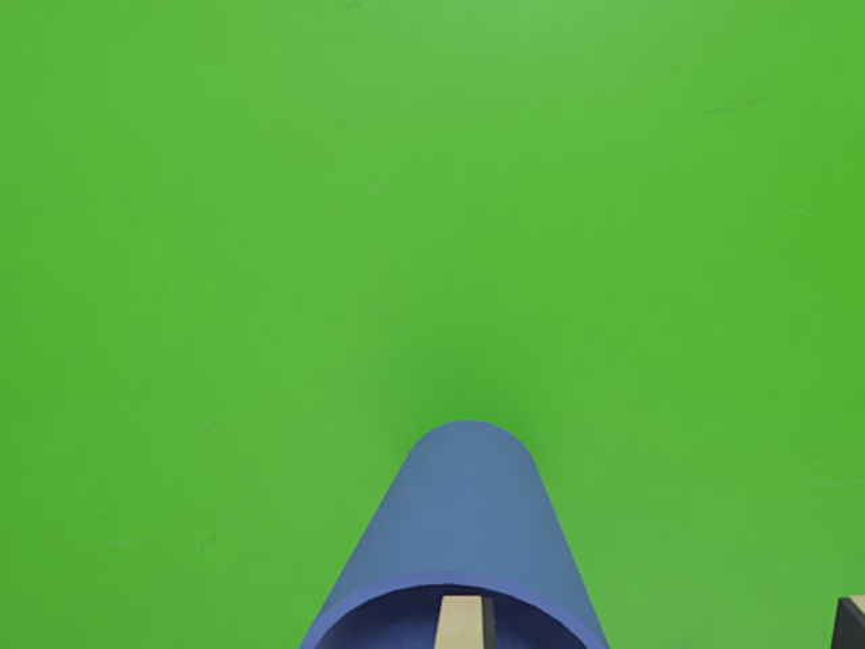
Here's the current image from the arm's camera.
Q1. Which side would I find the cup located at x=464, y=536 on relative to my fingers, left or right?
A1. Left!

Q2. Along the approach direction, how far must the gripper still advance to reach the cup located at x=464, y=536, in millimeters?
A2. Roughly 11 mm.

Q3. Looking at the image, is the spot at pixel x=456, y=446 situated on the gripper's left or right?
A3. Left, that's it.

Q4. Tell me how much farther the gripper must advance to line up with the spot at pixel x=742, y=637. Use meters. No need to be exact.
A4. 0.09 m from the fingertips.

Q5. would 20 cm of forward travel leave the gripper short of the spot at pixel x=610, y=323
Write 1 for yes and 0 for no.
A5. 0

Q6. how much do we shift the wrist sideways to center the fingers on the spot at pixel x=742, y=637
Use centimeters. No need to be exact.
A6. I'd say 7 cm to the right.

